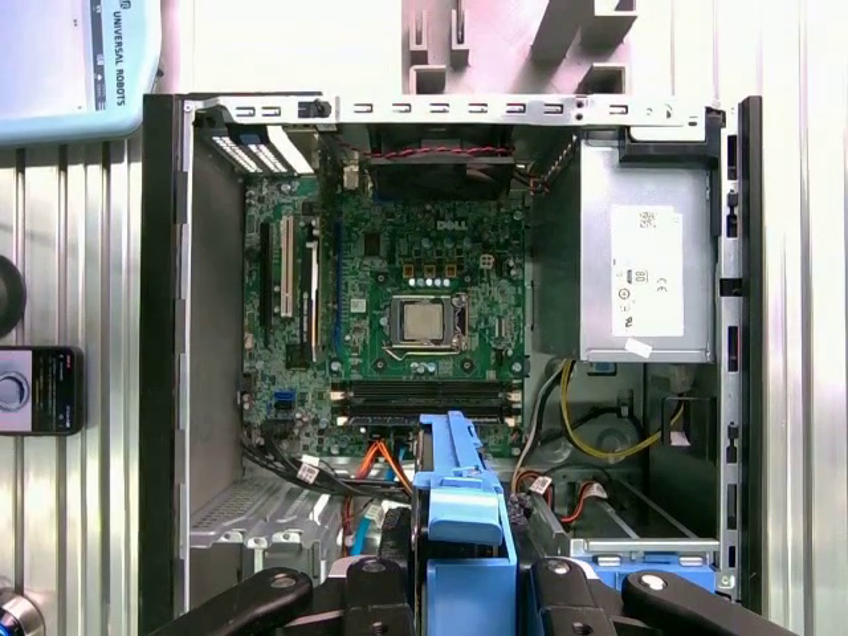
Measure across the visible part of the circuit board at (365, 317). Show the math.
Real size ≈ 24.1 cm
Opposite edges: (244, 315), (524, 321)
Size in pixels = √((524 − 244)² + (321 − 315)²) = 280 px
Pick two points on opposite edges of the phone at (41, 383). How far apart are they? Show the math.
Real size ≈ 7.9 cm
Opposite edges: (41, 346), (41, 435)
Size in pixels = 435 − 346 = 89 px
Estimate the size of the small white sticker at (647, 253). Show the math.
Real size ≈ 7.8 cm
Opposite edges: (647, 206), (647, 335)
Size in pixels = 335 − 206 = 129 px
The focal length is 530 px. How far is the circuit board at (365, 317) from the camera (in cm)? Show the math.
Depth = focal length × real size ÷ size in pixels = 530 × 24.1 ÷ 280 = 45.6 cm
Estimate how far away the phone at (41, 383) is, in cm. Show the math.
Depth = focal length × real size ÷ size in pixels = 530 × 7.9 ÷ 89 = 47.0 cm
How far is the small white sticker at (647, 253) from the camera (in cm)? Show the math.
Depth = focal length × real size ÷ size in pixels = 530 × 7.8 ÷ 129 = 32.0 cm
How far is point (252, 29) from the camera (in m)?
0.47
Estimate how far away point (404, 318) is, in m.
0.45
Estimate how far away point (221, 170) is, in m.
0.39
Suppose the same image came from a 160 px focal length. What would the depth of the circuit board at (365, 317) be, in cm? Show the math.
Depth = focal length × real size ÷ size in pixels = 160 × 24.1 ÷ 280 = 13.8 cm
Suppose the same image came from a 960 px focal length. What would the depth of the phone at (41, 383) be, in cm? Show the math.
Depth = focal length × real size ÷ size in pixels = 960 × 7.9 ÷ 89 = 85.2 cm
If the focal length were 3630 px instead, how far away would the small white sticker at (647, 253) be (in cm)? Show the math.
Depth = focal length × real size ÷ size in pixels = 3630 × 7.8 ÷ 129 = 219.5 cm
